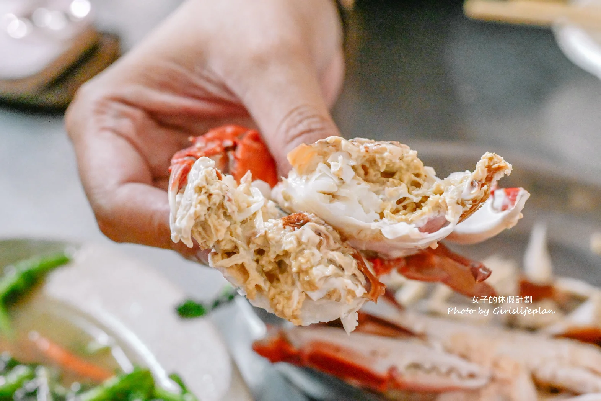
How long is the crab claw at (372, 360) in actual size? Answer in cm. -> 8.2 centimetres
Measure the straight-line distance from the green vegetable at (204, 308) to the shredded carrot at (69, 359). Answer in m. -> 0.053 metres
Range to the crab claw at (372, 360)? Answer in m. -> 0.227 metres
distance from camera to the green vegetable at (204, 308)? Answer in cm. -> 24.8 centimetres
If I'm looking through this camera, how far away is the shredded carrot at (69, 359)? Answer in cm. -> 24.4 centimetres
